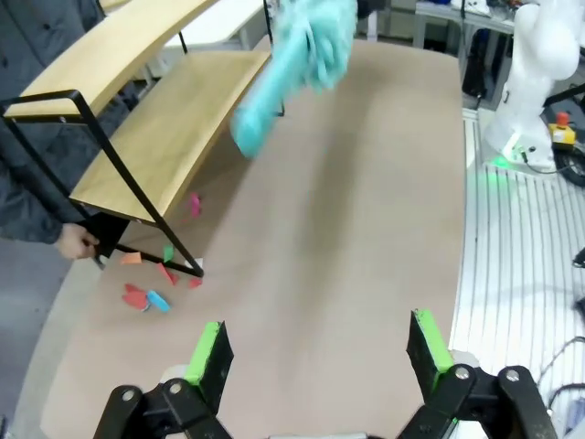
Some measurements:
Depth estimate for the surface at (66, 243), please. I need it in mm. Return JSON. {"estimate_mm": 617}
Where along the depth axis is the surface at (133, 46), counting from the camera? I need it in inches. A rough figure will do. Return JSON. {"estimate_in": 12}
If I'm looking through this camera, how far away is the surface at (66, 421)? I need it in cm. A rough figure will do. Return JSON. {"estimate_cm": 39}
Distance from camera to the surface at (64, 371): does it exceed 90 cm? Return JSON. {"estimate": false}
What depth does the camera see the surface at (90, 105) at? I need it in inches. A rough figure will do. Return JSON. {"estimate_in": 9}
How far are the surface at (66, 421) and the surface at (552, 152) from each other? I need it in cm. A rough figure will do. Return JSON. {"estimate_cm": 128}
